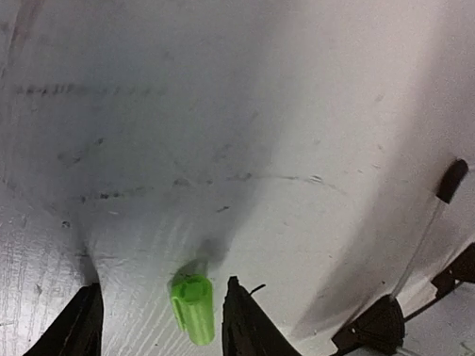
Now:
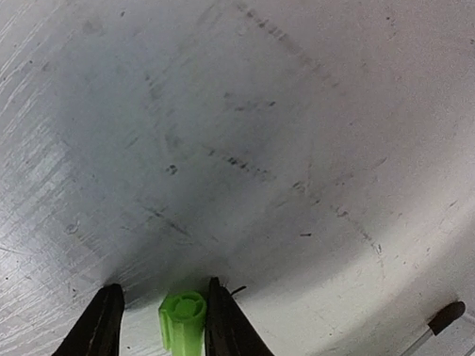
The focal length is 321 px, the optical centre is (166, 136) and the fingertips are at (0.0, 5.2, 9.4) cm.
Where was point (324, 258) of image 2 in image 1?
[261, 214]
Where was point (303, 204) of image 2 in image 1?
[198, 191]
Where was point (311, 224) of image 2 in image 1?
[221, 199]
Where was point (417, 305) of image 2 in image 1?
[411, 189]
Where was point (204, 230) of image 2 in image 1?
[127, 249]
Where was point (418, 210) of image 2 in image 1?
[336, 127]
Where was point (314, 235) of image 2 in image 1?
[233, 205]
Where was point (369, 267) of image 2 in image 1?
[321, 195]
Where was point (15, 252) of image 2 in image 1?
[19, 322]
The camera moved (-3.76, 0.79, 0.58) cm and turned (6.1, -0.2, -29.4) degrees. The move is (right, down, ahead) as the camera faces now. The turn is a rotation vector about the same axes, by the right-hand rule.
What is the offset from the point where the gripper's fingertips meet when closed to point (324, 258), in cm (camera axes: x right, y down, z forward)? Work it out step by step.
Same point in image 1: (261, 214)
Lens distortion: too large to triangulate
Depth ≈ 8.7 cm
Right of the camera ≈ 4.9 cm
Down from the camera ≈ 3.8 cm
Offset = (right, down, depth) - fingertips = (4.9, 3.8, 8.7) - (0.0, 5.2, 9.4) = (4.9, -1.4, -0.7) cm
Between the fingers? maybe
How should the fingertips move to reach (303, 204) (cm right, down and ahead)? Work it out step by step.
Same point in image 1: (198, 191)
Lens distortion: noticeable, but triangulation still works here
Corrected for the turn = (198, 191) rotated by (-6.1, 0.2, 29.4) degrees = (159, 235)
Parallax in x = 159 - 303 = -144 px
Pixels from centre = 159 - 166 = -7 px
Depth = (focal length · move right - pixels from centre · move ahead) / parallax = (321 · (-3.76) - (-7) · 0.58) / (-144) = (-1206.96 - (-4.06)) / (-144) = -1202.9 / (-144) = 8.4 cm
Right of the camera ≈ 3.9 cm
Down from the camera ≈ 1.9 cm
Offset = (right, down, depth) - fingertips = (3.9, 1.9, 8.4) - (0.0, 5.2, 9.4) = (3.9, -3.3, -1.0) cm
Between the fingers? no
